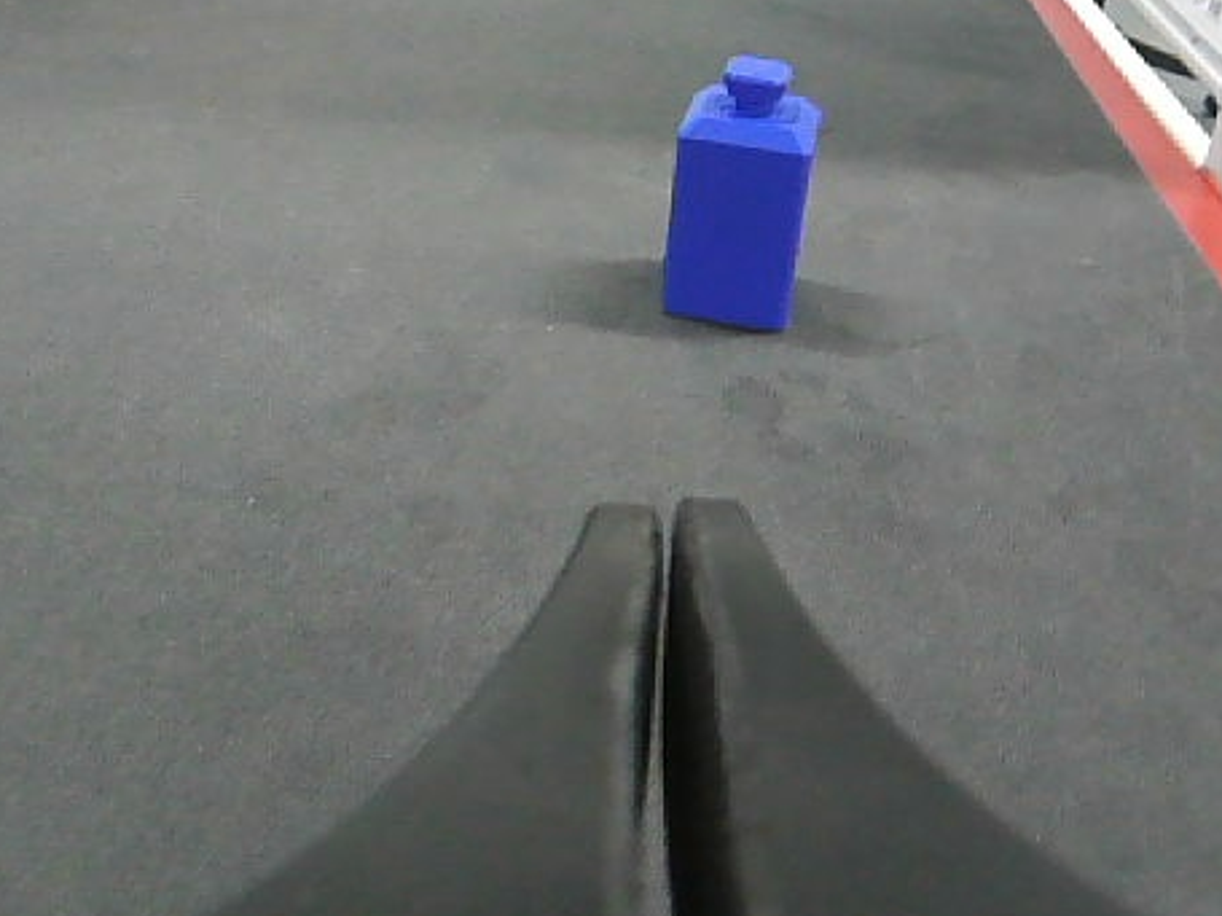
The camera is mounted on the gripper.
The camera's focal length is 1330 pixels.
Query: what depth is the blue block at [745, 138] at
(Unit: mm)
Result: Approximately 447 mm.
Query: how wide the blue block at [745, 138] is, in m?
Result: Around 0.044 m across.
